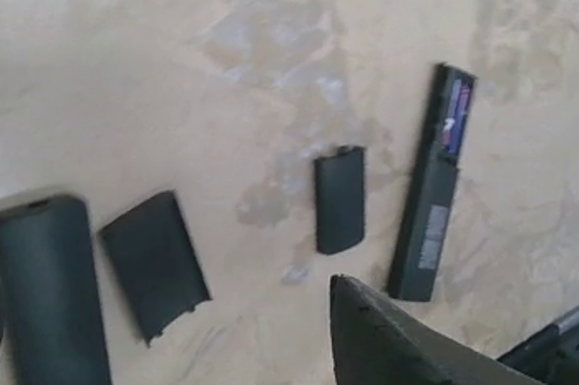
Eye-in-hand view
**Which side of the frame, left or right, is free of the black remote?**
Right

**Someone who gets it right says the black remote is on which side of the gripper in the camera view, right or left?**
Left

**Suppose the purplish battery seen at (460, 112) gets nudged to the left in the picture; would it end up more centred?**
Yes

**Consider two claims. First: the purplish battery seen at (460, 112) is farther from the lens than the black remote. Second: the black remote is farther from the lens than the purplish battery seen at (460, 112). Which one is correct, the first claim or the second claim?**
The first claim

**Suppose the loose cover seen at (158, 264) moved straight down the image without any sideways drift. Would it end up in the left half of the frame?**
Yes

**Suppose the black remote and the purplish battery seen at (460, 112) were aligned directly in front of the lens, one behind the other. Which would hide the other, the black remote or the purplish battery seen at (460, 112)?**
The black remote

